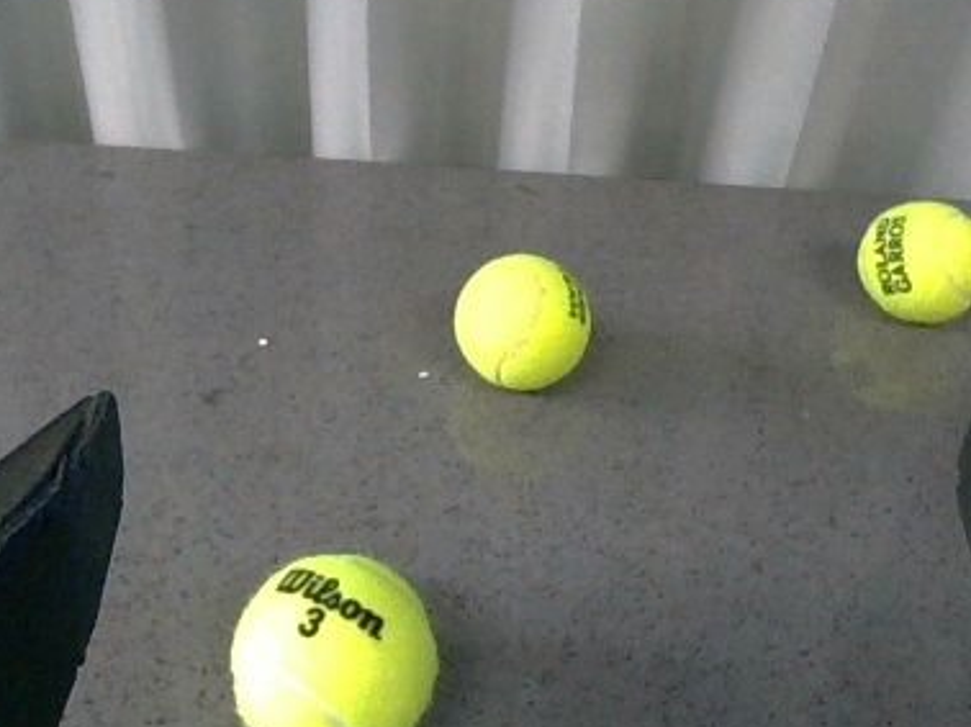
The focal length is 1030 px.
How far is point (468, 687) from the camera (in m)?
0.38
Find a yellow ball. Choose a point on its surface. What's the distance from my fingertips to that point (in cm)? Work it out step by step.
Where the fingertips would meet: at (527, 438), depth: about 10.2 cm
Yellow ball: at (332, 658), depth: about 32.3 cm
Forward = object depth - fingertip depth = 32.3 - 10.2 = 22.1 cm
Right of the fingertips: about -4.2 cm
Down from the fingertips: about 11.7 cm
Total distance = sqrt(forward^2 + right^2 + down^2) = sqrt(22.1^2 + (-4.2)^2 + 11.7^2) = 25.4 cm
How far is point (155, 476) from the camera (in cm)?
46.3
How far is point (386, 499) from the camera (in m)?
0.46
